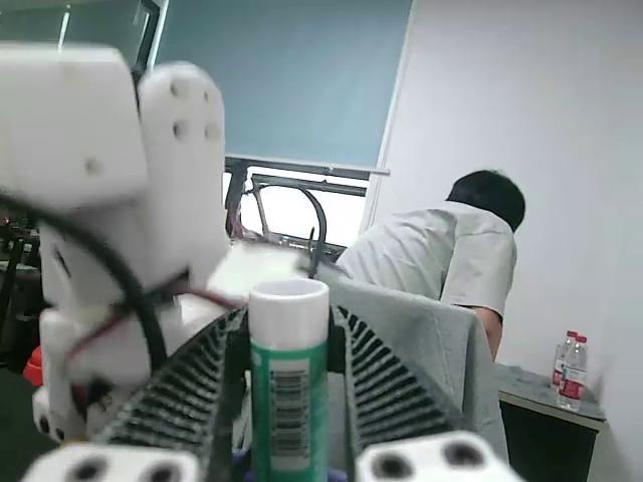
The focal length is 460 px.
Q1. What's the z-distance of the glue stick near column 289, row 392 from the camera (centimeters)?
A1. 11.8 centimeters

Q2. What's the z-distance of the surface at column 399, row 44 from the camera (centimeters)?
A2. 239.4 centimeters

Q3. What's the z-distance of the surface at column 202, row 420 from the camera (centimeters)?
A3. 8.4 centimeters

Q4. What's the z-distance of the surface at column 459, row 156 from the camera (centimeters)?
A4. 215.2 centimeters

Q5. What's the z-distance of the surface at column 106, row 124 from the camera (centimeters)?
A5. 9.9 centimeters

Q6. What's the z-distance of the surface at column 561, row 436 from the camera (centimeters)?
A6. 145.2 centimeters

